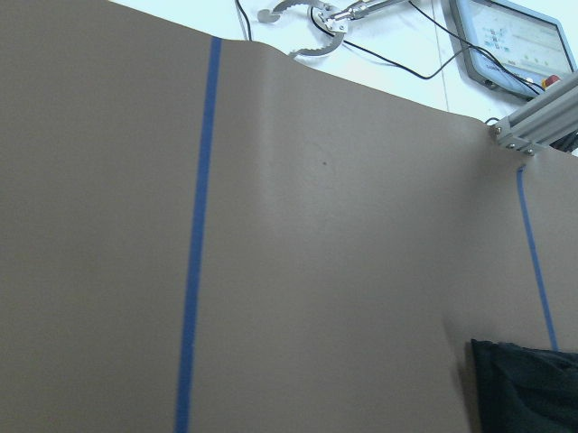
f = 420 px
sensor-to-spot at pixel x=279, y=129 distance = 42.0 cm
sensor-to-spot at pixel x=253, y=265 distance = 35.9 cm
sensor-to-spot at pixel x=474, y=415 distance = 39.2 cm
sensor-to-spot at pixel x=372, y=291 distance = 39.6 cm
sensor-to-spot at pixel x=329, y=343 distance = 36.1 cm
